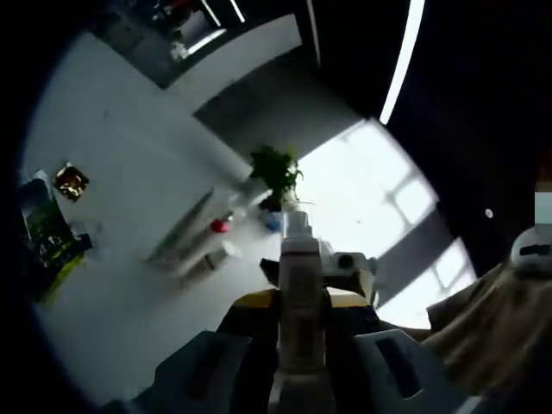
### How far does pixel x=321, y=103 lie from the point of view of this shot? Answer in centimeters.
Depth: 251.4 cm.

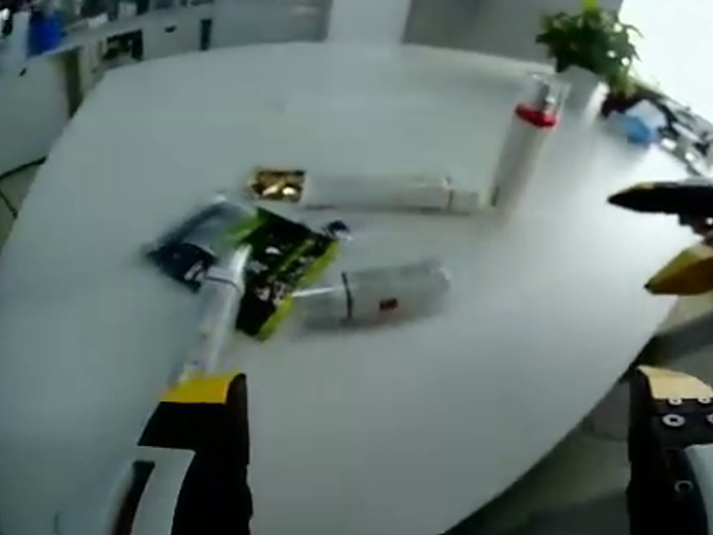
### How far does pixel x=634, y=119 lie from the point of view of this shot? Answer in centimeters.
Depth: 66.1 cm.

